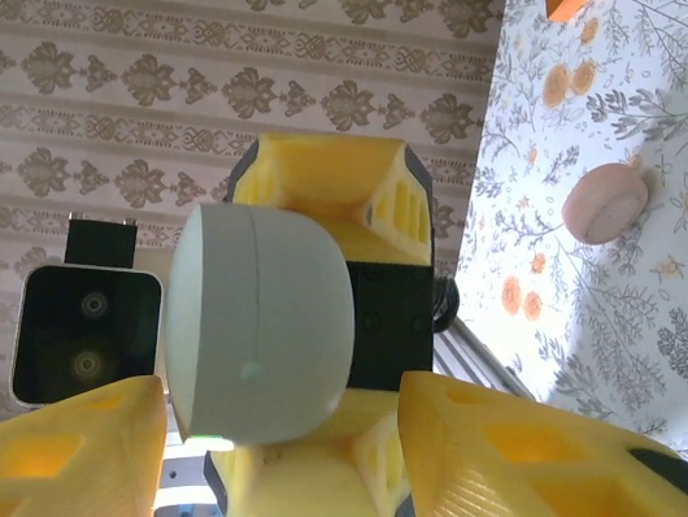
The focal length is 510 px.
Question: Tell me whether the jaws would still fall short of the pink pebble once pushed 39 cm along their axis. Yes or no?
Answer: No

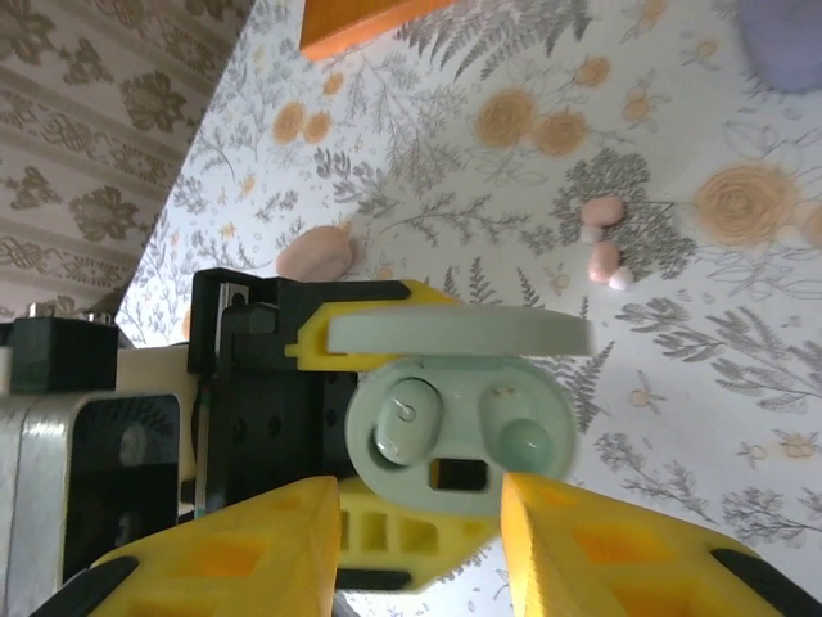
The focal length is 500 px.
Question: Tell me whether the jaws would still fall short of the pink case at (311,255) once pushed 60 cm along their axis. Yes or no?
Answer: No

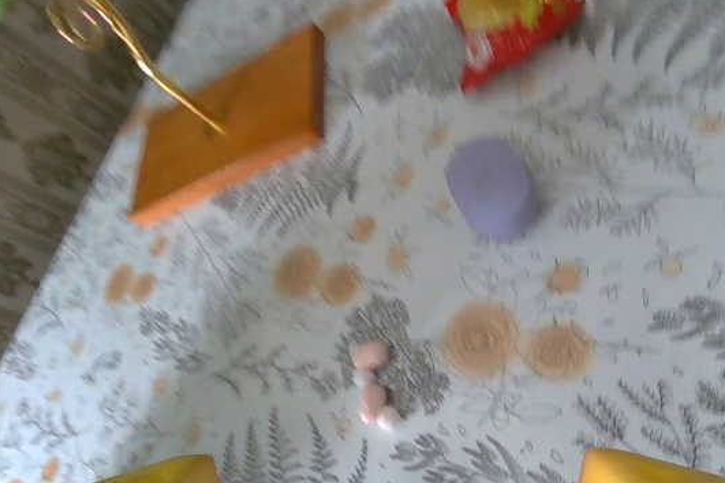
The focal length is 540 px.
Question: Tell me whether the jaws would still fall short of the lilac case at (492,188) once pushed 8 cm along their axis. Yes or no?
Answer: Yes

